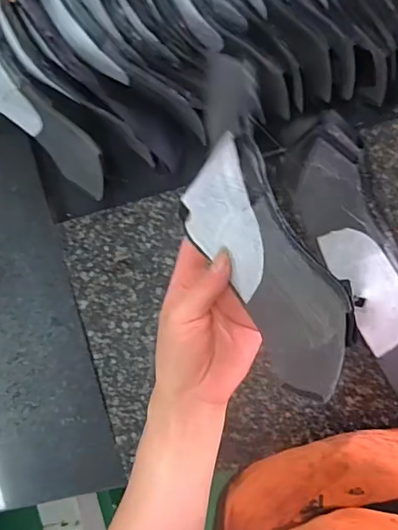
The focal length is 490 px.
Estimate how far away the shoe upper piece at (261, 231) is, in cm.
33.8
